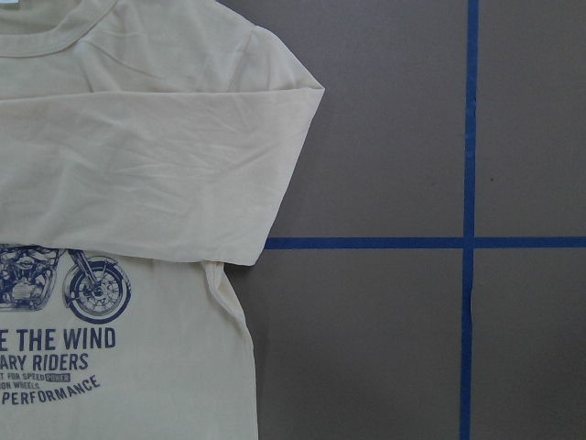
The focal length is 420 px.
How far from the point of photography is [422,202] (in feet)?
1.230

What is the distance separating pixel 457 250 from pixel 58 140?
1.141ft

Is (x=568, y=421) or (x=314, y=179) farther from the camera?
(x=568, y=421)

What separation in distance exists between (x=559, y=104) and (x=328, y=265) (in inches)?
10.20

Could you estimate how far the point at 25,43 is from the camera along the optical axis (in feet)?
1.108

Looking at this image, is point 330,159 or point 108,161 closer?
point 108,161

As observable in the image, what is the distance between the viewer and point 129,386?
34.8 cm

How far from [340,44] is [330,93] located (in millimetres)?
43

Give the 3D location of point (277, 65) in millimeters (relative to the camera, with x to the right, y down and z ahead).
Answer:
(-14, -127, 353)

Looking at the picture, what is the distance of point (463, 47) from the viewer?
0.376 m

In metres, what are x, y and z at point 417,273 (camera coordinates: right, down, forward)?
(0.110, 0.049, 0.376)

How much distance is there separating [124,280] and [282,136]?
0.576 ft

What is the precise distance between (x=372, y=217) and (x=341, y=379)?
14.4 cm

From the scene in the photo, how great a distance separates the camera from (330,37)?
36.4 cm

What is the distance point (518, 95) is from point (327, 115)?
0.177 m

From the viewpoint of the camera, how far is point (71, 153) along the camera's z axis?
0.335 meters

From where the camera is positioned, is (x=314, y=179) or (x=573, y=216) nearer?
(x=314, y=179)

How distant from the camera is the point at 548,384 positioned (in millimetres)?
390

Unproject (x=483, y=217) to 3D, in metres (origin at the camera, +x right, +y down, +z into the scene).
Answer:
(0.171, -0.001, 0.381)

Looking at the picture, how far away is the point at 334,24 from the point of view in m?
0.364

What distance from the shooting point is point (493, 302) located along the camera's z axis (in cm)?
38.3
